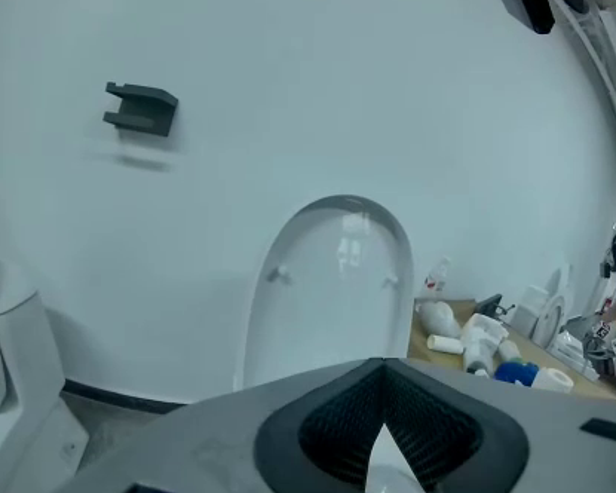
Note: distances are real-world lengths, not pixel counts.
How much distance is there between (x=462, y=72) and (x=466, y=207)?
1.712 ft

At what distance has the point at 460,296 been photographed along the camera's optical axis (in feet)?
2.803

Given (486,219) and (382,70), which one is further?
(486,219)

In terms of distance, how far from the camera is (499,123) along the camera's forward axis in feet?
2.059

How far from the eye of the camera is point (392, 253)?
1.544 feet

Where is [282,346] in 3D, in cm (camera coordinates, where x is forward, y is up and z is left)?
(43.7, -19.8, 5.7)

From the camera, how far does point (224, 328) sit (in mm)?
705

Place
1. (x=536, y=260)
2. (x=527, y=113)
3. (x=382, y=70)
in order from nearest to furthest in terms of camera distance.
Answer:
1. (x=382, y=70)
2. (x=527, y=113)
3. (x=536, y=260)

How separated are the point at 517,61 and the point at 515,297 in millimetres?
1334

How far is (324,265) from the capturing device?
1.443 feet

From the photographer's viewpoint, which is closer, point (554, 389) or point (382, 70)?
point (554, 389)

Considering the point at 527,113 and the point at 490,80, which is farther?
the point at 527,113

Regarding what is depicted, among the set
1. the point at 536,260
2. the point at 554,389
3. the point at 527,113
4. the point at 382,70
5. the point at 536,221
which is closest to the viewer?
the point at 554,389

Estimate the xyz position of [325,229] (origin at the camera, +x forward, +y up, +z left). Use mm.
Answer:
(430, 33, -33)

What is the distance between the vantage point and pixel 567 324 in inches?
52.83

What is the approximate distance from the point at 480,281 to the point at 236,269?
40.98 inches

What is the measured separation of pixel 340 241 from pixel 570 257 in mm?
2173

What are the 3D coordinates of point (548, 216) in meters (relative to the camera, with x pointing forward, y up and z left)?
(0.836, 0.199, -1.403)

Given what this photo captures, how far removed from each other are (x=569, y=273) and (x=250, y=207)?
7.965 feet

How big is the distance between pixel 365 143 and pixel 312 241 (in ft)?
1.215

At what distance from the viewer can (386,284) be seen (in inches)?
18.97

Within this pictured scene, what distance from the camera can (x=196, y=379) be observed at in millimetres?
745

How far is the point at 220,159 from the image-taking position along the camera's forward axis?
56.7 centimetres
